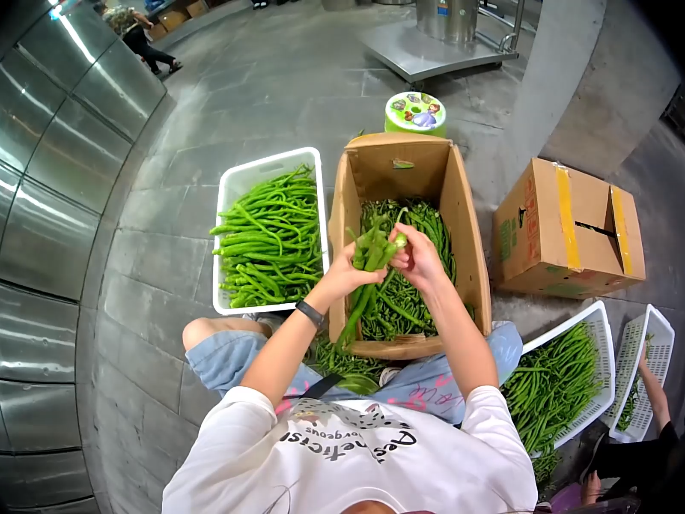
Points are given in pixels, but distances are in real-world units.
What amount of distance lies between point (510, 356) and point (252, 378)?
52.7cm

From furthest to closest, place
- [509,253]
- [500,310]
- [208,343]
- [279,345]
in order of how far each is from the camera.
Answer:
[500,310]
[509,253]
[208,343]
[279,345]

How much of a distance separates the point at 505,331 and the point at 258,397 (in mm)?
525

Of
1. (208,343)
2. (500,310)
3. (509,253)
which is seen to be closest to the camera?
(208,343)

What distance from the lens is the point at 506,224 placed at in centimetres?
76.2

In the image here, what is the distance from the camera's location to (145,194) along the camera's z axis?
1.379 m

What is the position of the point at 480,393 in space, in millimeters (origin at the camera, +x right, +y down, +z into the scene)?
(218, 208, 326)

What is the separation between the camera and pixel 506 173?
928mm

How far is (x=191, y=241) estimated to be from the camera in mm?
1180

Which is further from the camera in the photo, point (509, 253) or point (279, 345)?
point (509, 253)

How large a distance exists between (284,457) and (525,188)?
839 millimetres

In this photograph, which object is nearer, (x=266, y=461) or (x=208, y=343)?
(x=266, y=461)

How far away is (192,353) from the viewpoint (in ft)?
1.602

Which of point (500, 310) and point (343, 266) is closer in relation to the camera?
point (343, 266)

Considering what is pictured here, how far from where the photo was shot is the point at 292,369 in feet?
1.295

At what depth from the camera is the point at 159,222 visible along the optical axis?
1.262 m

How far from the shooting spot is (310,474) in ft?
0.644

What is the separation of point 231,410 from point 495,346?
520 millimetres

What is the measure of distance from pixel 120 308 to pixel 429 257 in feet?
5.571

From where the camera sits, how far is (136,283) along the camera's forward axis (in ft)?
3.889

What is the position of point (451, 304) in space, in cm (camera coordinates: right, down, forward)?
(17.3, 7.4, 38.7)

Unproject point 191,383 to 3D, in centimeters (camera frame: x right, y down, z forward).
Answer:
(-71.5, 60.6, 99.9)

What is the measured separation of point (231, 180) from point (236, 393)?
0.810 metres
